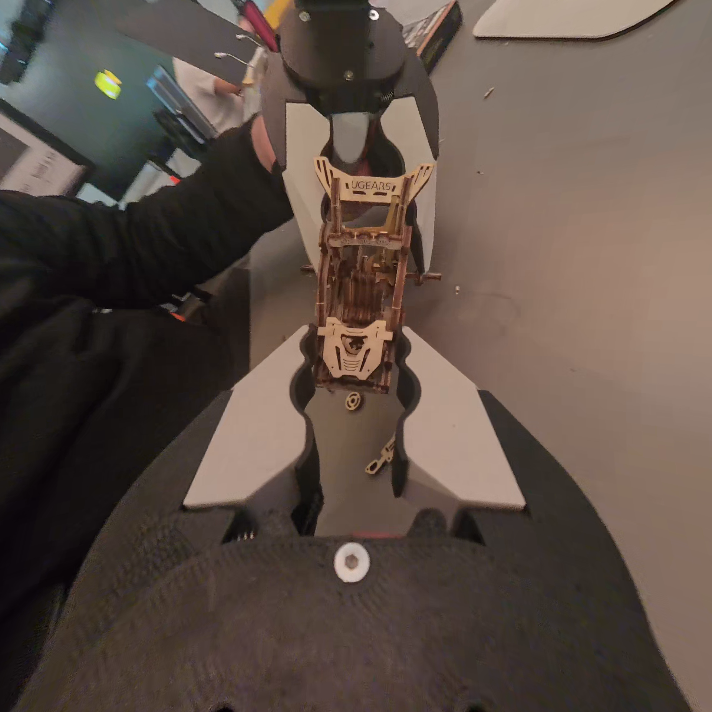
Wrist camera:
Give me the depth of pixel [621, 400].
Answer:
4.7 inches
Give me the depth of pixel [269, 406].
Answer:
3.4 inches
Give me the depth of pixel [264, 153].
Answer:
9.8 inches
